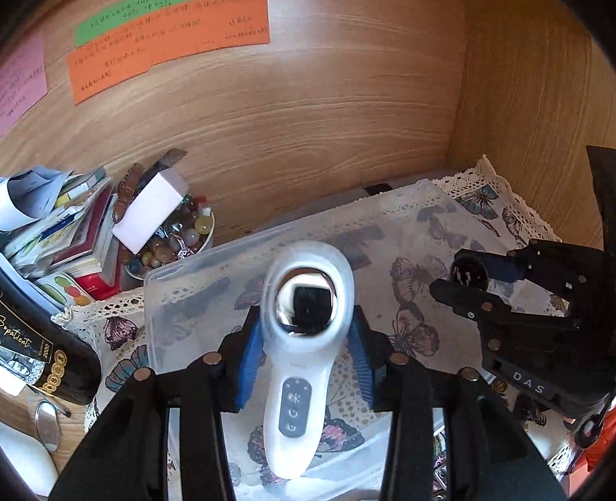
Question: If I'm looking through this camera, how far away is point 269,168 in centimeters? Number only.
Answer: 27.8

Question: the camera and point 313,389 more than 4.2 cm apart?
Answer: Yes

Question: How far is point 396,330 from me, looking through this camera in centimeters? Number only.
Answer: 18.6

